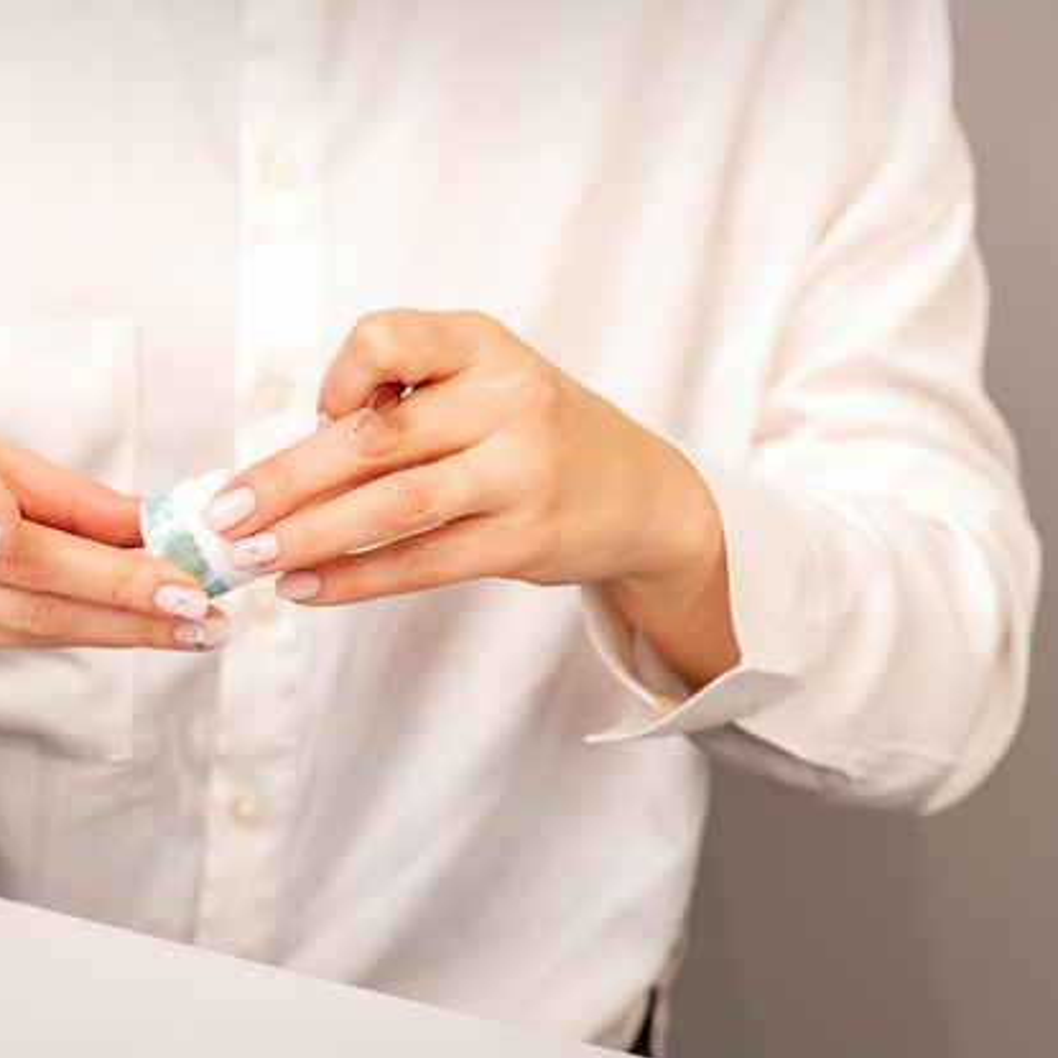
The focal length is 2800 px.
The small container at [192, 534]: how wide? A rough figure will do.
4 centimeters

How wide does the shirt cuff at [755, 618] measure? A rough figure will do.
10 centimeters

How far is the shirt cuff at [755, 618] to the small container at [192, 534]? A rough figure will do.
21 centimeters

